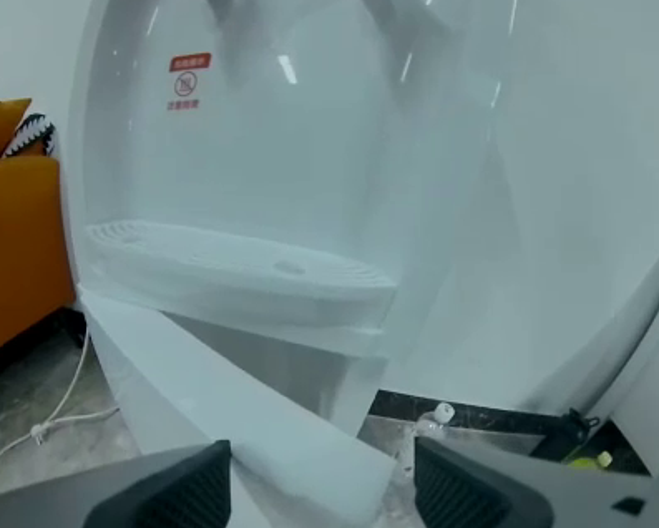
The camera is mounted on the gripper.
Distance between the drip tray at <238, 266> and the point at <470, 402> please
Approx. 0.672 m

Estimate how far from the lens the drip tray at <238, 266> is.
Approx. 0.132 m

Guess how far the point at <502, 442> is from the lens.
Approx. 0.524 m

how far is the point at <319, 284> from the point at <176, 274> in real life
Approx. 0.080 m

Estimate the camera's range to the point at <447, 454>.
Approx. 0.059 m

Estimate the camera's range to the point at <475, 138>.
Approx. 0.127 m

